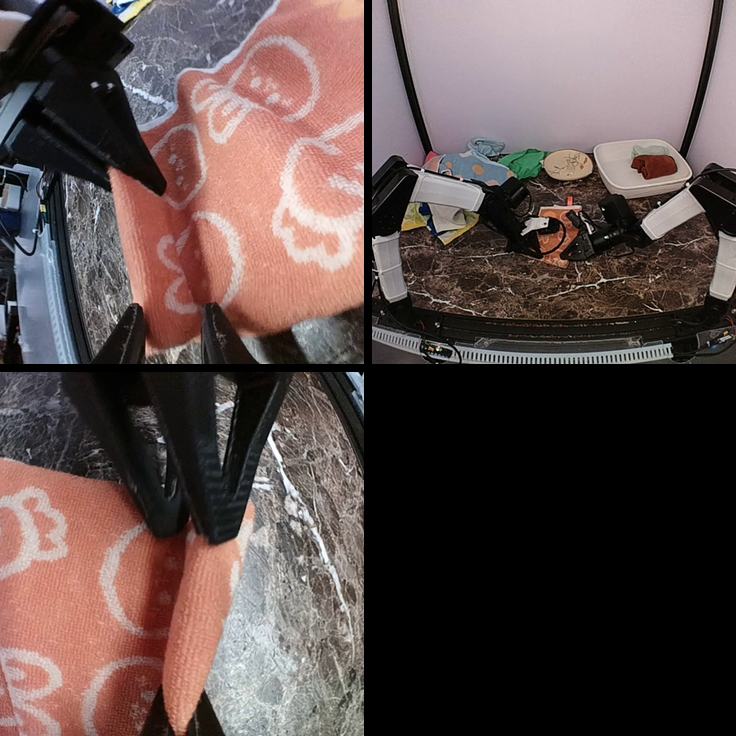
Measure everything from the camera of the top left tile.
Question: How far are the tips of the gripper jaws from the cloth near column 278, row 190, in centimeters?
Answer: 6.2 cm

